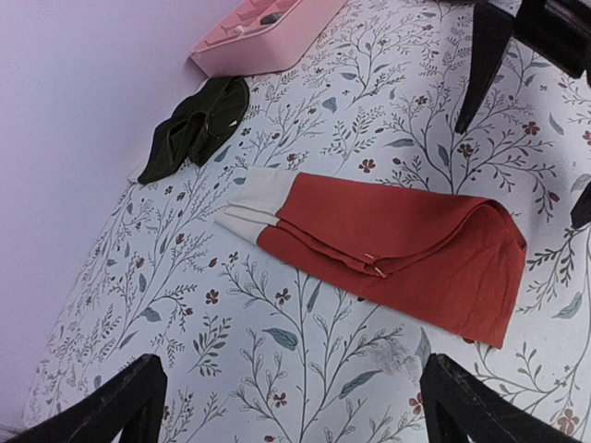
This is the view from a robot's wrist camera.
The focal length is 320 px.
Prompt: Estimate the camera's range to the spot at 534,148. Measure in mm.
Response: About 219 mm from the camera.

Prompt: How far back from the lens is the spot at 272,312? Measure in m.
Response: It's roughly 0.257 m from the lens.

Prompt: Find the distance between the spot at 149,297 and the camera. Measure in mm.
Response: About 338 mm.

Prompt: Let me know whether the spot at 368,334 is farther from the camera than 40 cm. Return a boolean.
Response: false

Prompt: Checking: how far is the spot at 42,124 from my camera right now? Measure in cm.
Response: Looks like 37.7 cm.

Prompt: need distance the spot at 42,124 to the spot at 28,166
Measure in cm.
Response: It's about 7.1 cm.

